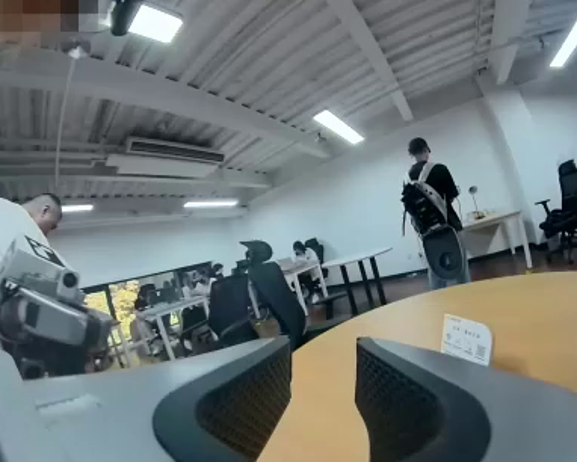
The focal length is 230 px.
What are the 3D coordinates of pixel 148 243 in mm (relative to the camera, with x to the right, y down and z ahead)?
(-3162, 281, 4873)

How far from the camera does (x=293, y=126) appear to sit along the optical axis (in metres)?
3.547

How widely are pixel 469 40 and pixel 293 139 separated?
2888 millimetres

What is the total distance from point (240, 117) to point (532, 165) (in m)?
4.191

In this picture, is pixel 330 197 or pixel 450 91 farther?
pixel 330 197

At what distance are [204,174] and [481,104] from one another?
4684 mm

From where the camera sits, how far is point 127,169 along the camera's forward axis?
2.748 m

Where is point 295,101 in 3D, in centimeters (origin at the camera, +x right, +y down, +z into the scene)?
(5.5, -177.3, 290.2)

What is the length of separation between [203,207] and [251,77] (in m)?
3.471

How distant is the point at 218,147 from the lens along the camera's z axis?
3.645m

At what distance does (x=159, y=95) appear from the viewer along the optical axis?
191.6 centimetres

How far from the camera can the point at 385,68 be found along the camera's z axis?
2.115m

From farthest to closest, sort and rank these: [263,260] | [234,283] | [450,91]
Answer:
1. [450,91]
2. [234,283]
3. [263,260]

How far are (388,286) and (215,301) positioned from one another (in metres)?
2.755

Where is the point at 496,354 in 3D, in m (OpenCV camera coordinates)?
(0.392, 0.244, 0.299)

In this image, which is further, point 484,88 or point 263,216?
point 263,216

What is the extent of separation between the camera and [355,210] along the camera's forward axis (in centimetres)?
413.1

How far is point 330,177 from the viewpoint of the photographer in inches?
172.54

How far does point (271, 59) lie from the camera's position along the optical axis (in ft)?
6.821

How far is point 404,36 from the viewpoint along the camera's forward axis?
1.885m

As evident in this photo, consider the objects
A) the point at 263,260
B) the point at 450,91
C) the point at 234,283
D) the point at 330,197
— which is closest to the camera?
the point at 263,260

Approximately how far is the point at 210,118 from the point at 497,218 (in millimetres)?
3706
